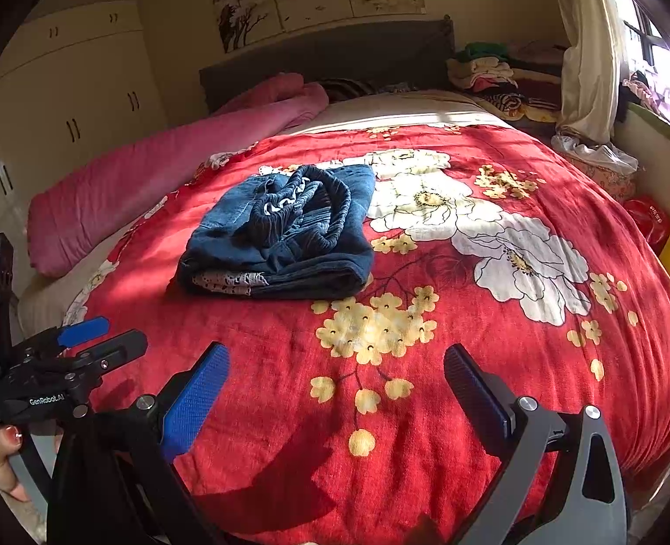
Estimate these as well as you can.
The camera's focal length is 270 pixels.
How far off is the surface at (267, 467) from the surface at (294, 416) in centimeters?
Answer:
4.0 cm
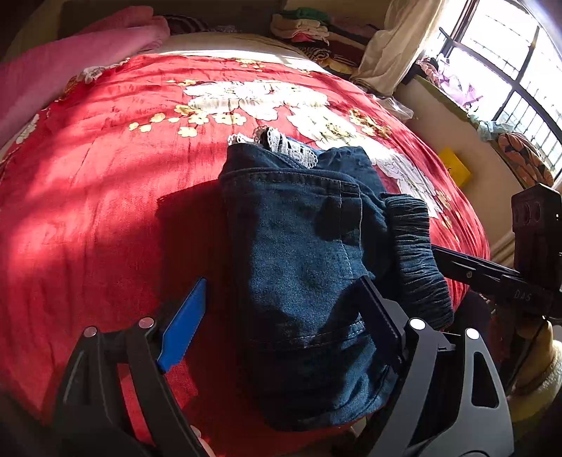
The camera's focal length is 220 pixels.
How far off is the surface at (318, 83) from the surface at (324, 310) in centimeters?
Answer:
59.4 cm
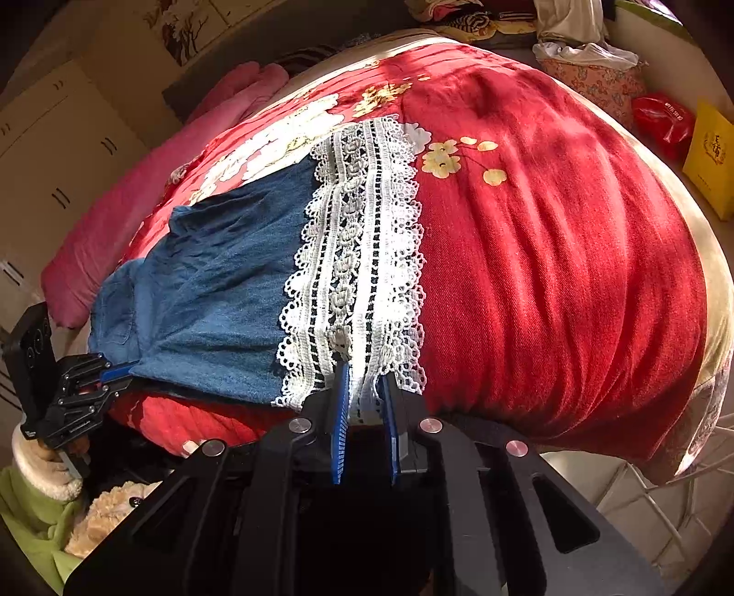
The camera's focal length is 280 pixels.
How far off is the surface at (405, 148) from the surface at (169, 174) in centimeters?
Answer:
87.2 cm
